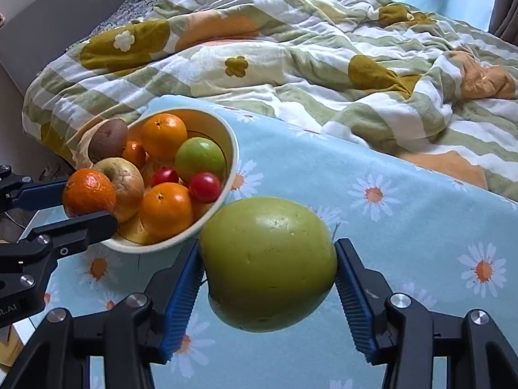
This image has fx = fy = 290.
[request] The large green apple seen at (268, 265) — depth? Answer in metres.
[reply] Roughly 0.088 metres.
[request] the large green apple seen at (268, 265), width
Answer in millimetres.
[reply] Roughly 47 millimetres.
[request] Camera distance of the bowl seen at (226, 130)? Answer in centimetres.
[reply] Roughly 31.4 centimetres.
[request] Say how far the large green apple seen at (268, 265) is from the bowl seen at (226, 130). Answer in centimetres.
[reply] Roughly 24.3 centimetres.
